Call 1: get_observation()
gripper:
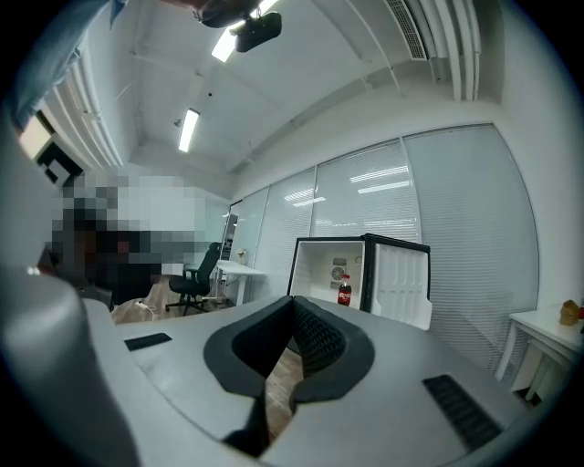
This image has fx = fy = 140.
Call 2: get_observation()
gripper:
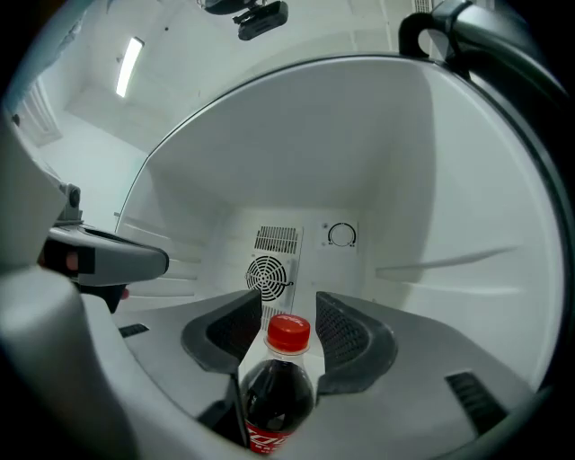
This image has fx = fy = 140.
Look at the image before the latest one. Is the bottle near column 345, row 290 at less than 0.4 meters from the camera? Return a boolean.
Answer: false
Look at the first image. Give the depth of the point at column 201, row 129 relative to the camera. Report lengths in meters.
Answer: around 2.28 meters
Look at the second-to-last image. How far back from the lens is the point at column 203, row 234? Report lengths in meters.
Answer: around 3.32 meters
